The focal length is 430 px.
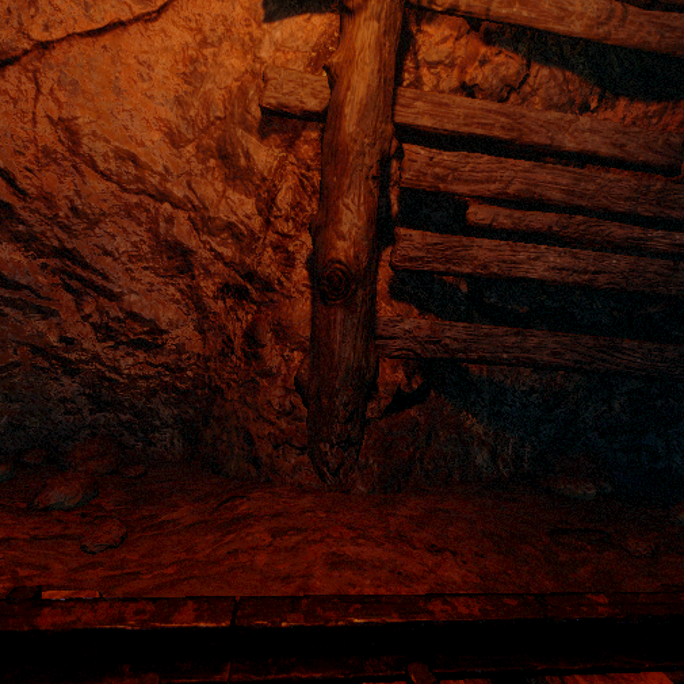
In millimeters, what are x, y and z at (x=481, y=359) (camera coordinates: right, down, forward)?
(871, 117, 2699)

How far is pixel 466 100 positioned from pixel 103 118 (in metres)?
2.17

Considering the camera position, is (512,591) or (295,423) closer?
(512,591)

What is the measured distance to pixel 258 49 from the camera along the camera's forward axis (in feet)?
8.97

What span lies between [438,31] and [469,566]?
2984 millimetres

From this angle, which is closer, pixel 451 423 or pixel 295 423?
pixel 295 423

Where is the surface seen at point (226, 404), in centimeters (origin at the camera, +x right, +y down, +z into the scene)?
(-72, 40, 269)

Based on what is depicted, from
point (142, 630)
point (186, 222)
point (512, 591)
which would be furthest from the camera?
point (186, 222)

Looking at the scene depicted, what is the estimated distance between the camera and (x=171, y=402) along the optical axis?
2.87 meters

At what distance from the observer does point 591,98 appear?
305 centimetres

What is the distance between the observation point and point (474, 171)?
269 cm

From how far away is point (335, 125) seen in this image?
2.26 meters

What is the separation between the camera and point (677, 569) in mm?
1751

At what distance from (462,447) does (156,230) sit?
2.48 metres

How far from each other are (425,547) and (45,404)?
2.54m

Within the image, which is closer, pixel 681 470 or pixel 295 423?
pixel 295 423

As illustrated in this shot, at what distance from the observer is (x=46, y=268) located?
2806 mm

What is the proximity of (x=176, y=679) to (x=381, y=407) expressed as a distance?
6.19 ft

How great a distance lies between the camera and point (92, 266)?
284 centimetres

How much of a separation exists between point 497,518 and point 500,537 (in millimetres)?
183

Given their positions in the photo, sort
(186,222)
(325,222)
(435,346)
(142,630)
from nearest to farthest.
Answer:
1. (142,630)
2. (325,222)
3. (435,346)
4. (186,222)

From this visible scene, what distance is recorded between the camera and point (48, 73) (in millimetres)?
2574

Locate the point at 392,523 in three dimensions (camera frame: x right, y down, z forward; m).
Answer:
(0.23, 0.83, 1.92)
